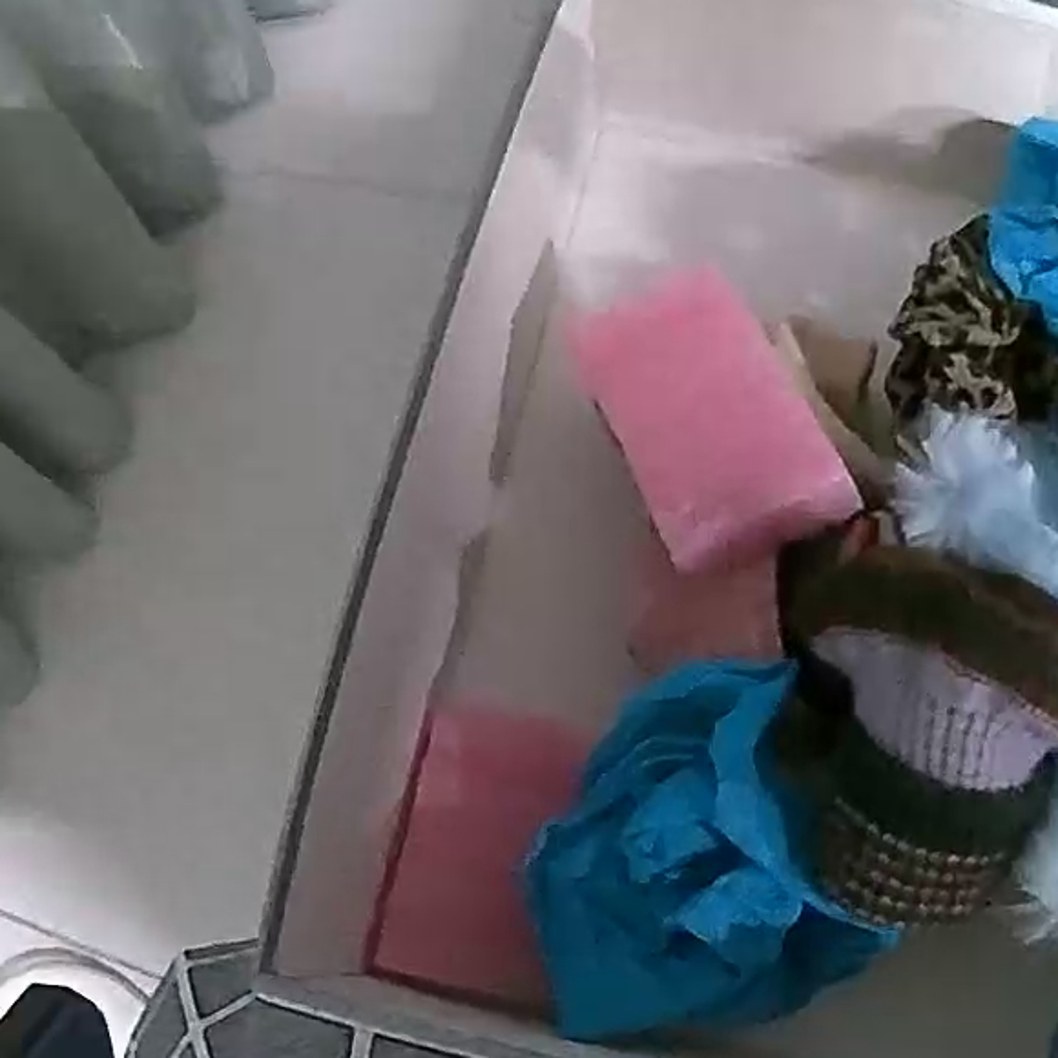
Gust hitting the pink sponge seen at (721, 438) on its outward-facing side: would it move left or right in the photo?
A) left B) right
A

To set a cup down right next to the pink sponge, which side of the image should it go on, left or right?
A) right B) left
A

